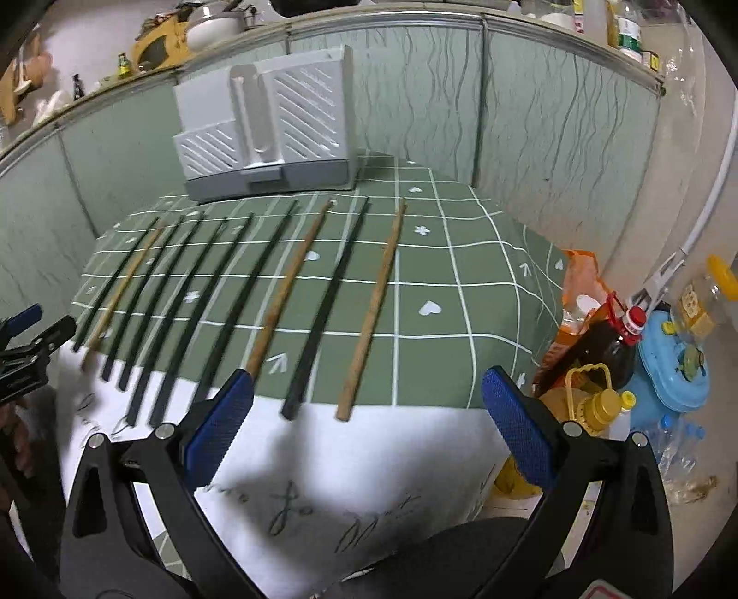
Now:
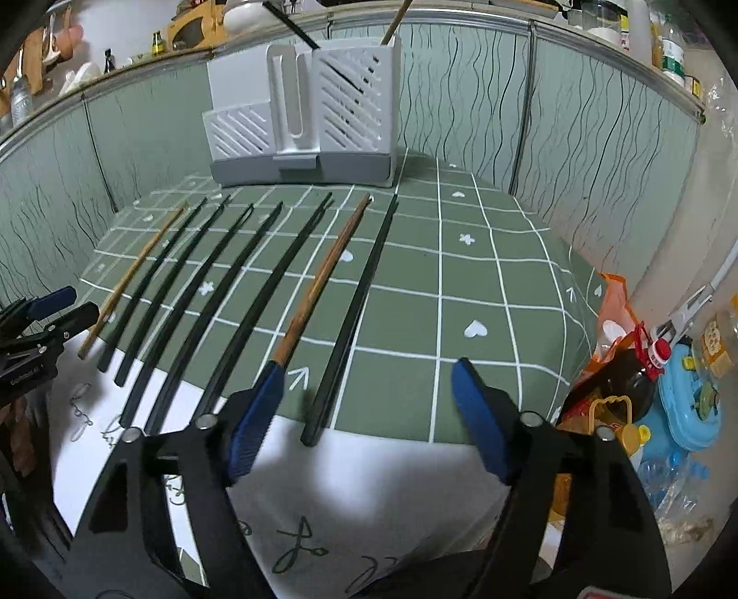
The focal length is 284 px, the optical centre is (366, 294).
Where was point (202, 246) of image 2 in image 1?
[183, 260]
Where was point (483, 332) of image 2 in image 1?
[437, 310]
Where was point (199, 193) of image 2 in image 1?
[176, 211]
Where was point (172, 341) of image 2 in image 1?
[166, 346]
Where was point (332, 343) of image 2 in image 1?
[307, 331]
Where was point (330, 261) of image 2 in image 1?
[298, 261]
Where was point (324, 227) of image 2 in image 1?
[291, 232]
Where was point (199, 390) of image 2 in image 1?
[194, 383]
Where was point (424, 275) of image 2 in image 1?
[383, 266]
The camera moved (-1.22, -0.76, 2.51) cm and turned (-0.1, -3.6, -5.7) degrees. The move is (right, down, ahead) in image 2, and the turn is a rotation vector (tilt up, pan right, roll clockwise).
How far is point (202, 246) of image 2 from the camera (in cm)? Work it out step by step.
Match in image 1: (183, 260)
Lens distortion: too large to triangulate
Depth by eye ≈ 23.1 cm
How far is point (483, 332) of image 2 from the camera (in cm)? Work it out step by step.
Match in image 1: (437, 310)
Lens distortion: too large to triangulate
Depth by eye ≈ 16.4 cm
